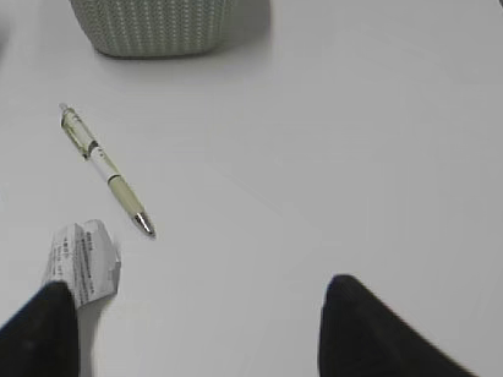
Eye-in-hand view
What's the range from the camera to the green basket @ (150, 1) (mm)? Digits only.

454

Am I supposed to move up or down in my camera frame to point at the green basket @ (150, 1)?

up

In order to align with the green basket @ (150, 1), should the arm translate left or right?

left

